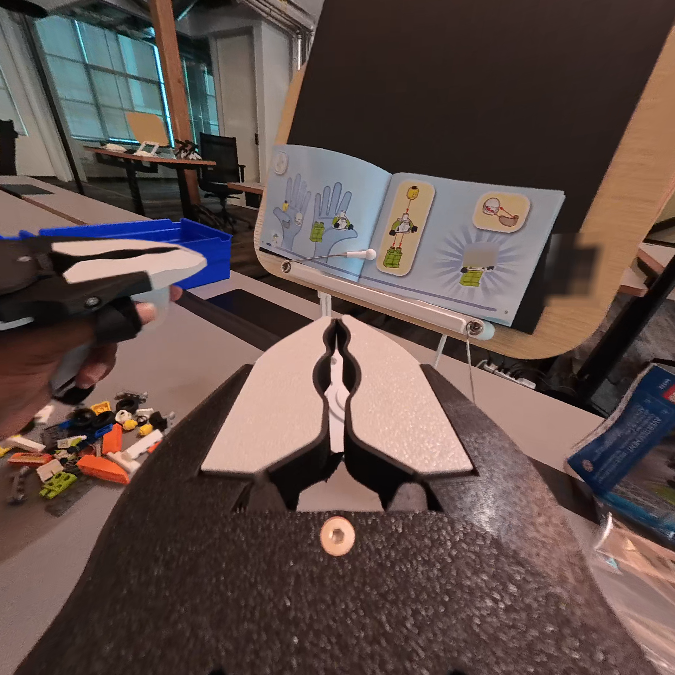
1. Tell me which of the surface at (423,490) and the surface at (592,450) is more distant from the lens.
surface at (592,450)
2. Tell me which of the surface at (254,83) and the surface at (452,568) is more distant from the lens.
surface at (254,83)
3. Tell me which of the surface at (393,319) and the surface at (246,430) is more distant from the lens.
surface at (393,319)
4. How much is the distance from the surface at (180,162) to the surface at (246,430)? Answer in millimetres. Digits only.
3450
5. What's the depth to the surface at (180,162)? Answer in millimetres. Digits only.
2695
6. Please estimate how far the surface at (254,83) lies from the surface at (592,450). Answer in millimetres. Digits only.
5967
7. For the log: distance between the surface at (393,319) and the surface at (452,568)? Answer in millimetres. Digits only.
2133
